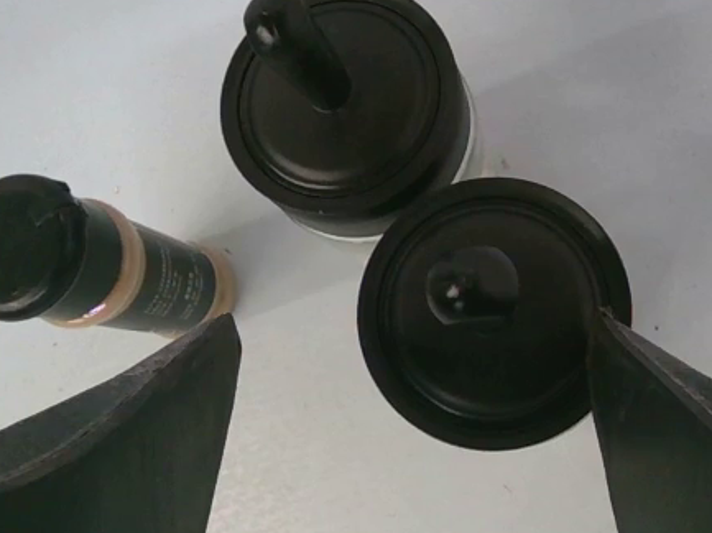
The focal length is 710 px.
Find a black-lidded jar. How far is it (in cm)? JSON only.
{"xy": [56, 260], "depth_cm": 18.7}
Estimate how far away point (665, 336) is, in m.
0.254
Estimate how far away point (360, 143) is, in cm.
17.0
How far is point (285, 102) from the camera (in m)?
0.175
